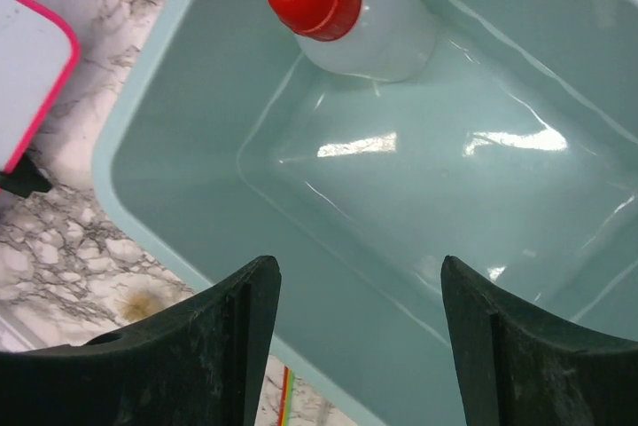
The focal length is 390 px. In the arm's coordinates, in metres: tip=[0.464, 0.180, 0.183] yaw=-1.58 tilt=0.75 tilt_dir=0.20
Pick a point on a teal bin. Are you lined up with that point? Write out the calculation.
Teal bin: pixel (543, 161)
Spot straight below the gripper: (406, 210)
Offset right in the picture ≈ 0.100 m
Offset up in the picture ≈ 0.038 m
Picture right, in the arm's axes = (cos(yaw), sin(yaw)) = (cos(-1.58), sin(-1.58)) = (-0.009, -1.000)
Picture up, in the arm's axes = (-sin(yaw), cos(yaw)) = (1.000, -0.009)
Move = offset right × picture right + offset up × picture up = 0.100 × (-0.009, -1.000) + 0.038 × (1.000, -0.009) = (0.037, -0.100) m
New position = tip + move = (0.464, 0.180) + (0.037, -0.100) = (0.501, 0.080) m
Distance to move = √(0.037² + (-0.100)²) = 0.107 m
Lined up (within 0.02 m)? 0.107 ≥ 0.02, so no
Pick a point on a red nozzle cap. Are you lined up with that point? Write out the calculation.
Red nozzle cap: pixel (322, 19)
Spot straight below the gripper: (406, 210)
Offset right in the picture ≈ -0.017 m
Offset up in the picture ≈ 0.095 m
Picture right, in the arm's axes = (cos(yaw), sin(yaw)) = (cos(-1.58), sin(-1.58)) = (-0.009, -1.000)
Picture up, in the arm's axes = (-sin(yaw), cos(yaw)) = (1.000, -0.009)
Move = offset right × picture right + offset up × picture up = -0.017 × (-0.009, -1.000) + 0.095 × (1.000, -0.009) = (0.095, 0.016) m
New position = tip + move = (0.464, 0.180) + (0.095, 0.016) = (0.559, 0.196) m
Distance to move = √(0.095² + 0.016²) = 0.096 m
Lined up (within 0.02 m)? 0.096 ≥ 0.02, so no
